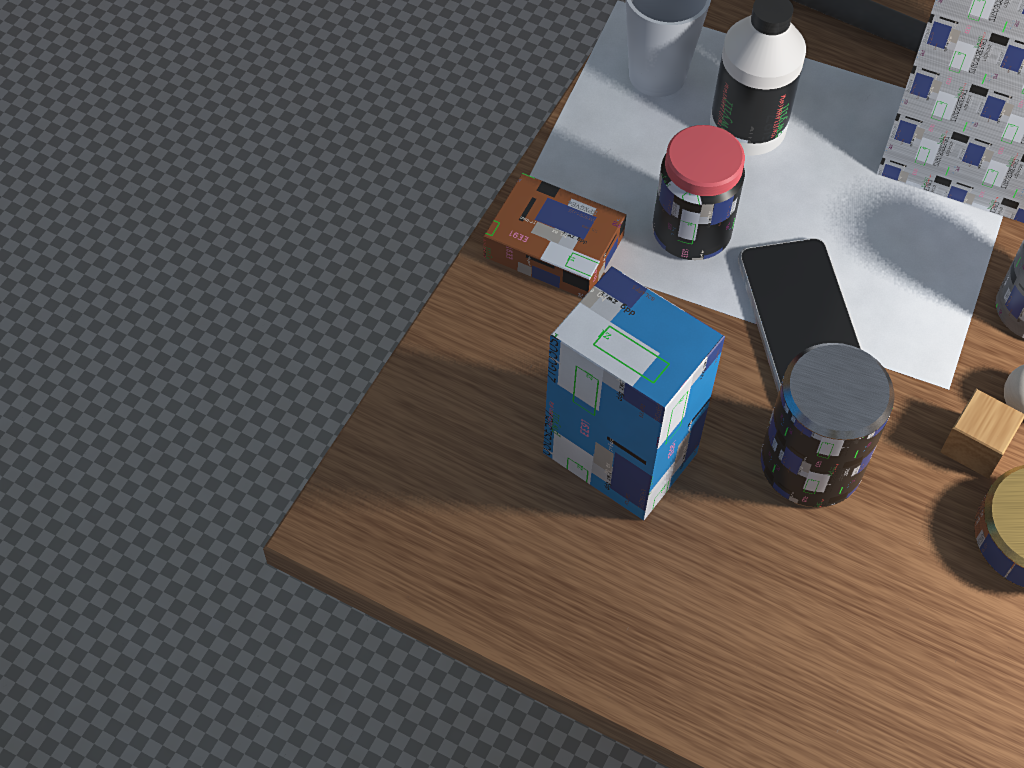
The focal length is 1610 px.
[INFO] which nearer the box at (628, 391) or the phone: box
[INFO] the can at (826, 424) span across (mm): 72
